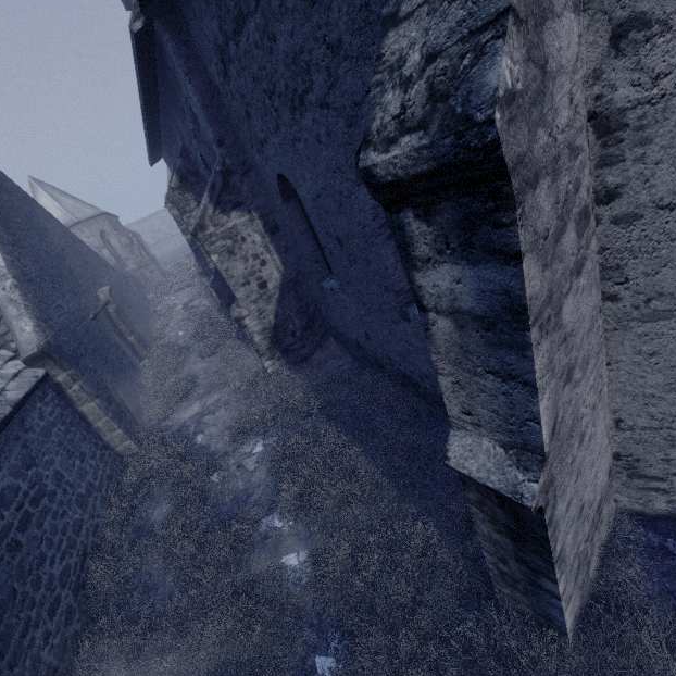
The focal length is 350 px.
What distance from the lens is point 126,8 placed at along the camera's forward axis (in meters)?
17.2

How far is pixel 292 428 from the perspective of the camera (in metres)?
6.64

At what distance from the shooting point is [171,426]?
29.6ft

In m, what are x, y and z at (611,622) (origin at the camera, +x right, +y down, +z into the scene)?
(2.16, 2.24, 2.72)

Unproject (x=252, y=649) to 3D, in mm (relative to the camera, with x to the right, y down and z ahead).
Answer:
(-903, 3306, 3686)

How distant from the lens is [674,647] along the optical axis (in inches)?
102

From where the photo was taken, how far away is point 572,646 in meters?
2.68

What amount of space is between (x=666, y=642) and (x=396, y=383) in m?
4.17

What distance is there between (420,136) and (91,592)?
706 cm

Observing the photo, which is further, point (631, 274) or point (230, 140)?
point (230, 140)

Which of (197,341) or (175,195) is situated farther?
(197,341)

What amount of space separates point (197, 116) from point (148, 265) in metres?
30.5

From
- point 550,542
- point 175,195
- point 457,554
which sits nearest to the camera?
point 550,542

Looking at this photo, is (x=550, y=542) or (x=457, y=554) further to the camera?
(x=457, y=554)

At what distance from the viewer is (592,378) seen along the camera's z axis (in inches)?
95.6

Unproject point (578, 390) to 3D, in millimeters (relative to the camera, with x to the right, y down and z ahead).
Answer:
(1555, 341, 2232)

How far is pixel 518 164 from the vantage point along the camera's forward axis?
1.35m

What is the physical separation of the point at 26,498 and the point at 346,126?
21.4ft

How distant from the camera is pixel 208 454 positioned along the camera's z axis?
7.34m

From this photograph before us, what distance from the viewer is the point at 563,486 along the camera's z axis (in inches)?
86.7

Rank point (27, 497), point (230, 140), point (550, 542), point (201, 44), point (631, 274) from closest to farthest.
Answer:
point (550, 542) → point (631, 274) → point (27, 497) → point (201, 44) → point (230, 140)

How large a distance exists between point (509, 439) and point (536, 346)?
703 mm

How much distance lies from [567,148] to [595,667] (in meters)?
3.56
